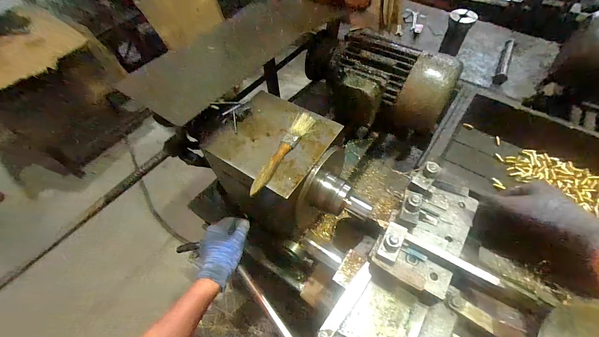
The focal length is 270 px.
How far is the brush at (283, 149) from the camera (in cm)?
38.8
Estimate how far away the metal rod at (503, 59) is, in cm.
72.7
